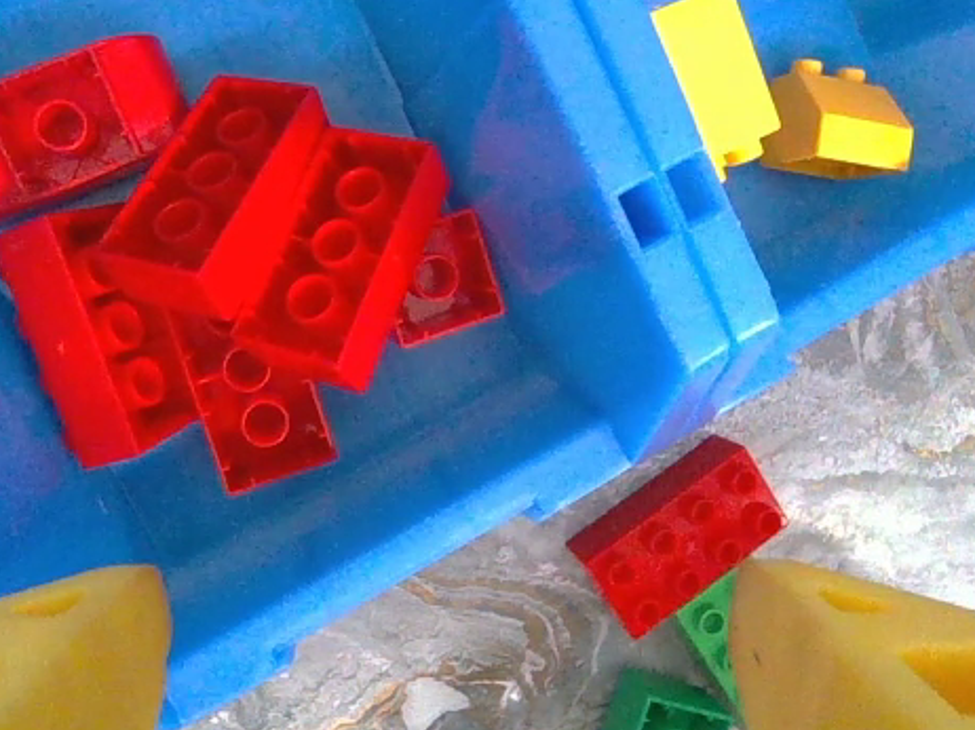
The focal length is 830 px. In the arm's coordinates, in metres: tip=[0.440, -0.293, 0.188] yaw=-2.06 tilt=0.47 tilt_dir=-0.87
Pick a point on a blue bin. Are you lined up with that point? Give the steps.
Blue bin: at (383, 532)
Where the gripper would land: (347, 409)
Offset right in the image ≈ 0.006 m
Offset up in the image ≈ -0.025 m
Image right, in the arm's axes = (cos(yaw), sin(yaw)) = (cos(-2.06), sin(-2.06)) = (-0.470, -0.883)
Image up, in the arm's axes = (-sin(yaw), cos(yaw)) = (0.883, -0.470)
Move = offset right × image right + offset up × image up = 0.006 × (-0.470, -0.883) + (-0.025) × (0.883, -0.470) = (-0.025, 0.006) m
Target = tip + move = (0.440, -0.293) + (-0.025, 0.006) = (0.415, -0.287) m
Length of the move = √((-0.025)² + 0.006²) = 0.026 m
Lined up (within 0.02 m)? 0.026 ≥ 0.02, so no
